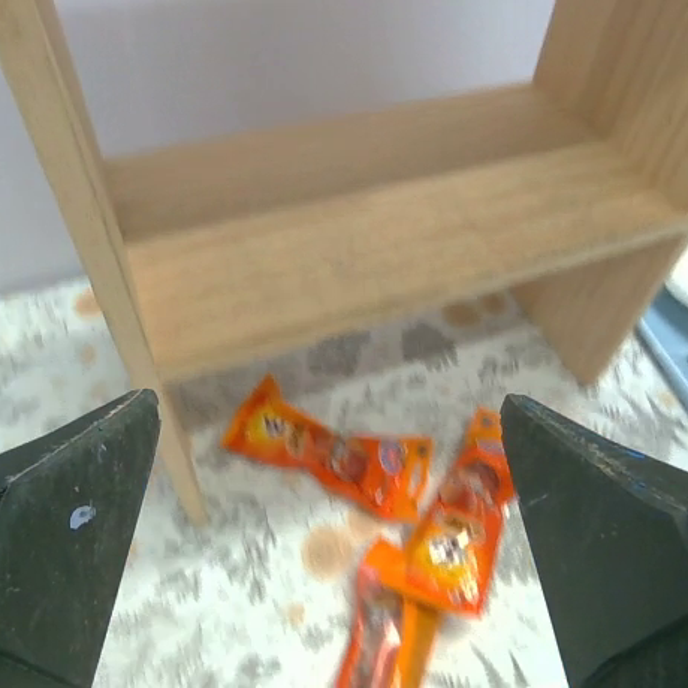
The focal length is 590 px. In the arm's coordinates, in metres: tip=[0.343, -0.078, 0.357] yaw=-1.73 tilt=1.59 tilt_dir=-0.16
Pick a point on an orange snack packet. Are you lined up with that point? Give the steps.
Orange snack packet: at (380, 471)
Where the gripper would land, going straight down: (310, 679)
Gap right in the picture ≈ 0.051 m
Gap up in the picture ≈ 0.143 m
Picture right, in the arm's axes = (cos(yaw), sin(yaw)) = (cos(-1.73), sin(-1.73)) = (-0.159, -0.987)
Picture up, in the arm's axes = (-sin(yaw), cos(yaw)) = (0.987, -0.159)
Move = gap right × picture right + gap up × picture up = 0.051 × (-0.159, -0.987) + 0.143 × (0.987, -0.159) = (0.133, -0.073) m
Goal = tip + move = (0.343, -0.078) + (0.133, -0.073) = (0.476, -0.151) m
Distance to move = √(0.133² + (-0.073)²) = 0.152 m
Lined up (within 0.02 m)? 0.152 ≥ 0.02, so no
